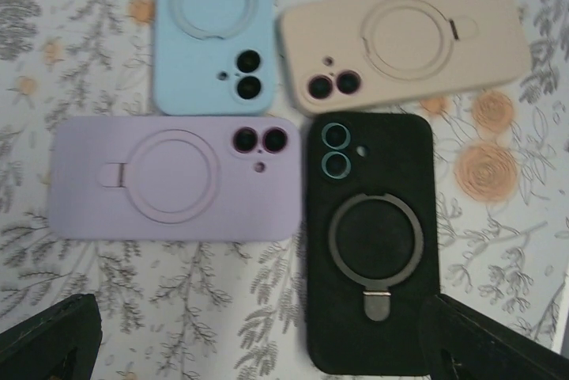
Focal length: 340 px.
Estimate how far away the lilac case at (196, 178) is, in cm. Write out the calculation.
Physical span ≈ 15.4 cm
Opposite edges: (52, 176), (301, 180)
Span in the image = √((301 - 52)² + (180 - 176)²) = 249 px
Distance = focal length · physical span / span in the image = 340 · 15.4 / 249 = 21.0 cm
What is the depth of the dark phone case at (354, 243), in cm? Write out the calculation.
Physical span ≈ 7.5 cm
Opposite edges: (307, 244), (436, 243)
Span in the image = √((436 - 307)² + (244 - 243)²) = 129 px
Distance = focal length · physical span / span in the image = 340 · 7.5 / 129 = 19.8 cm
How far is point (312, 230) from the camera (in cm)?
20.1
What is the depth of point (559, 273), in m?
0.204
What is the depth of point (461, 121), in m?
0.218
